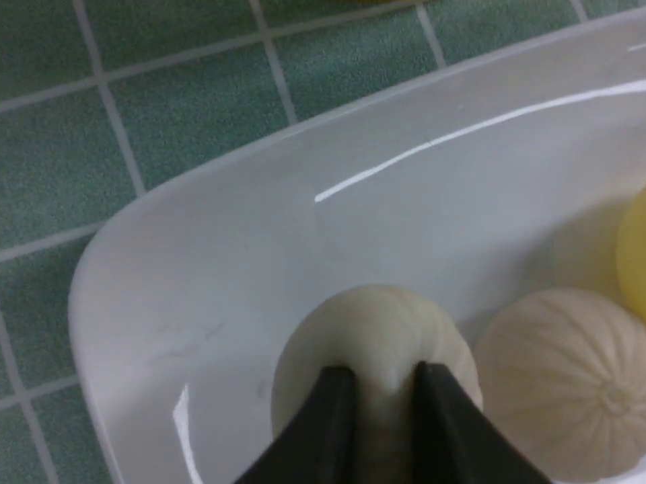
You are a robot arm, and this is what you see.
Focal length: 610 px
When the spot at pixel (11, 360) and the spot at pixel (340, 402) are compared by camera distance, the farther is the spot at pixel (11, 360).
The spot at pixel (396, 77) has a depth from the camera of 18 centimetres.
The spot at pixel (201, 273) sits 17 centimetres from the camera.
Behind the spot at pixel (578, 353), at a greater camera distance, sits the spot at pixel (376, 69), by 4 centimetres.
Measured in 3D, the distance from the spot at pixel (201, 273) to the spot at pixel (396, 77) is 8 centimetres.
Looking through the camera, the spot at pixel (642, 296) is about 15 centimetres away.
In the real scene, the spot at pixel (578, 353) and the spot at pixel (11, 360) are separated by 15 centimetres, point to point.
